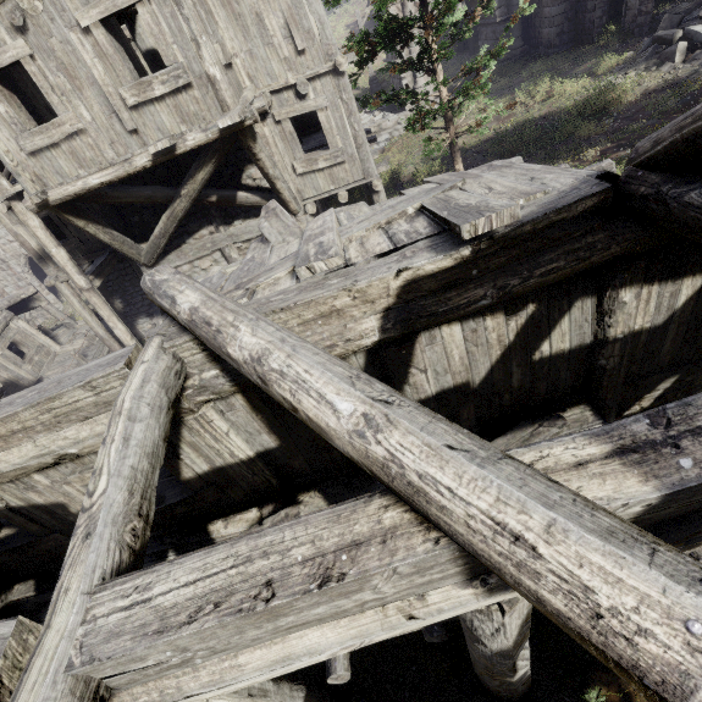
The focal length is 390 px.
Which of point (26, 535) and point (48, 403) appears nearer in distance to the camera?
point (48, 403)

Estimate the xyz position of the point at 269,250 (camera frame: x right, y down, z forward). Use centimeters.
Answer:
(-112, -137, 548)

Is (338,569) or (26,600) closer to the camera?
(338,569)

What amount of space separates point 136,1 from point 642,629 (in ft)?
32.6

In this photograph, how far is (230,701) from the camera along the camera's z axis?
114 inches

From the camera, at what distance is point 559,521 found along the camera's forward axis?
129cm

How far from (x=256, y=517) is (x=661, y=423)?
5277 millimetres

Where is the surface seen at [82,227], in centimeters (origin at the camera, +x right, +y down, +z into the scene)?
(-643, -294, 962)

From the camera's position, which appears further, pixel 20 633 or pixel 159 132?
pixel 159 132

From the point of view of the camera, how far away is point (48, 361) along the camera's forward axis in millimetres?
18123

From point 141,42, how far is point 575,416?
13510 mm

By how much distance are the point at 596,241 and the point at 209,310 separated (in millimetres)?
3508

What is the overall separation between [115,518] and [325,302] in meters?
2.29

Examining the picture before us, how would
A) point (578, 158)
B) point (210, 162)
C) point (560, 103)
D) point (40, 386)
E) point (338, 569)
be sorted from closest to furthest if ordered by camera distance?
point (338, 569) < point (40, 386) < point (210, 162) < point (578, 158) < point (560, 103)

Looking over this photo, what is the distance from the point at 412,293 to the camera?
3763 mm

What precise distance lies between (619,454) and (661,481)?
179 mm

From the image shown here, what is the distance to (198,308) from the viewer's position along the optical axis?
3.25 m

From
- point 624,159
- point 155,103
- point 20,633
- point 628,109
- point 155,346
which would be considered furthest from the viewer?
point 628,109

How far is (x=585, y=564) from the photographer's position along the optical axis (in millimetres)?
1202

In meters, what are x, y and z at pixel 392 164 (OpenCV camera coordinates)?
(2.09, -9.25, 19.71)

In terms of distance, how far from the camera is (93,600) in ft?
6.66

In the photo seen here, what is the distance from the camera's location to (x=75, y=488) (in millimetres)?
4909

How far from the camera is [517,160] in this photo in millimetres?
5625
